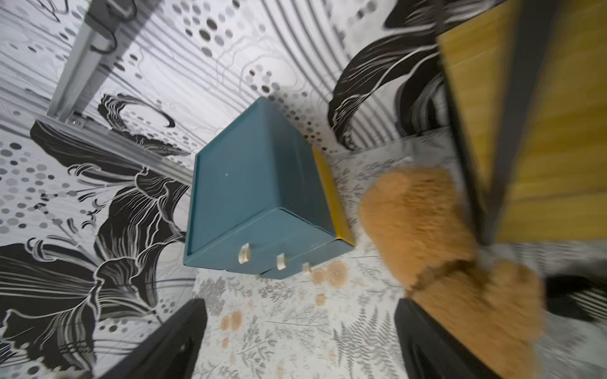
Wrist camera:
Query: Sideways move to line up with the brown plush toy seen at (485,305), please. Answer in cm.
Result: 16.9 to the right
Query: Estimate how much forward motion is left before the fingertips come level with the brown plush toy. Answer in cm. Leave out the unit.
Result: 6.8
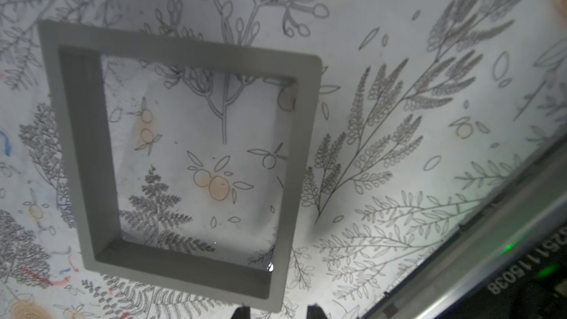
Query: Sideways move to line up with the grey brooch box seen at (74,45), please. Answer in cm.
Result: 8.0 to the left
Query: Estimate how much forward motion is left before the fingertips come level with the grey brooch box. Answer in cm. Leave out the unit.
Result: 3.8
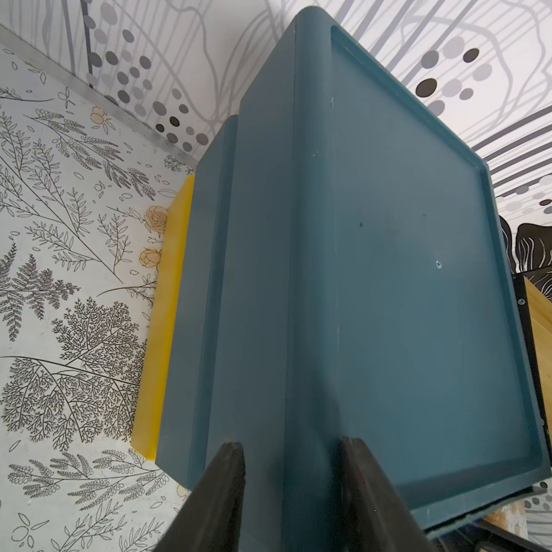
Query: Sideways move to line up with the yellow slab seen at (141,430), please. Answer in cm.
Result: 10.5 to the left
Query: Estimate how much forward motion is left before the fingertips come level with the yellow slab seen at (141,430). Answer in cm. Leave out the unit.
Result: 9.1
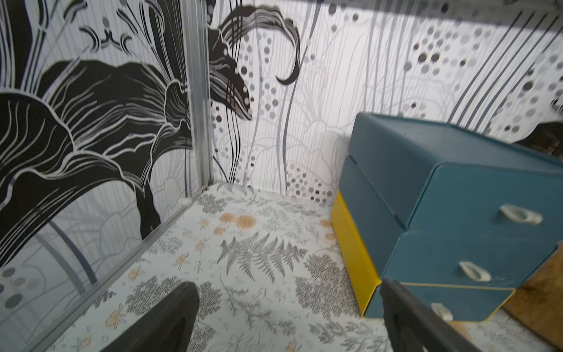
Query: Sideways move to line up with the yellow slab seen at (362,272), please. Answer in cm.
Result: 10.5 to the right
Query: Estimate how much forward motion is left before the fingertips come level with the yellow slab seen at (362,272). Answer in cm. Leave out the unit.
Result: 12.1
